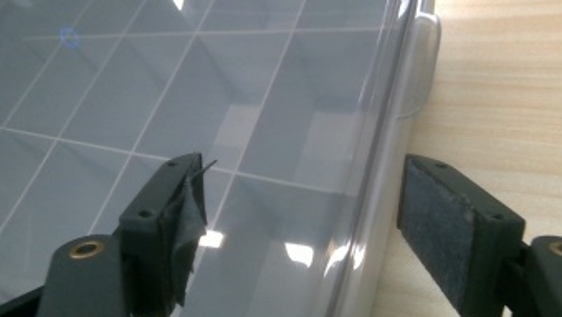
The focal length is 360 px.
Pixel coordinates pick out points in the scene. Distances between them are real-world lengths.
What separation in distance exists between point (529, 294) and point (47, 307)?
0.083 metres

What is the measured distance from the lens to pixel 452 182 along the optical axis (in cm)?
8.8

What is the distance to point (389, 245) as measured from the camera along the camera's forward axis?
182mm

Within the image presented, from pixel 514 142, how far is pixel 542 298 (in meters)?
0.144

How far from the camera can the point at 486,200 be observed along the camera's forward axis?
0.261 feet

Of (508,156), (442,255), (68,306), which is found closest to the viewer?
(68,306)

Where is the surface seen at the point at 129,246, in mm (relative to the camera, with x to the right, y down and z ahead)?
(-28, 16, 66)

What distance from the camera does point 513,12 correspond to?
214 mm

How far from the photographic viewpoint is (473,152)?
0.617 feet

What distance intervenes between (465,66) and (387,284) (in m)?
0.132

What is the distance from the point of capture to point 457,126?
19.7 cm

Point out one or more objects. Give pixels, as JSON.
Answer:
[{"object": "box", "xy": [167, 61]}]

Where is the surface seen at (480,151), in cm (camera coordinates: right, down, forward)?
(10.2, -0.4, 18.7)

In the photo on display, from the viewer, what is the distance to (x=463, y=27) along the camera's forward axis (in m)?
0.221

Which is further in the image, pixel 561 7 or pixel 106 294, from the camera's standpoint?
pixel 561 7

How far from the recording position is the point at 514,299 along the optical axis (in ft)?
0.240

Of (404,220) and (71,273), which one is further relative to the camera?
(404,220)

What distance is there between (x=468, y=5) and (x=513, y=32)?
1.30 inches
